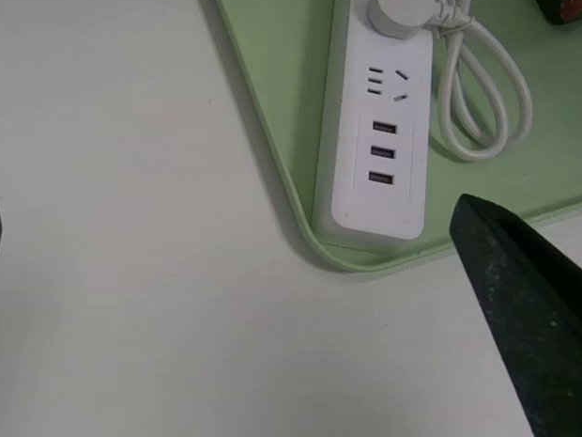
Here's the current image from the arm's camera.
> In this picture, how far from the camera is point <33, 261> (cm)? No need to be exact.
About 29 cm.
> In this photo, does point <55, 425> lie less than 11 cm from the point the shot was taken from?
No
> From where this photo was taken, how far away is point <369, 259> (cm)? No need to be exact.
Somewhere near 34 cm.
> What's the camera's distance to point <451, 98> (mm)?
It's roughly 368 mm from the lens.
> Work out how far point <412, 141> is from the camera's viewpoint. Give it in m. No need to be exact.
Maybe 0.33 m.
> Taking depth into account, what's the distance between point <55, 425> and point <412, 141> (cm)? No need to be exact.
Roughly 23 cm.
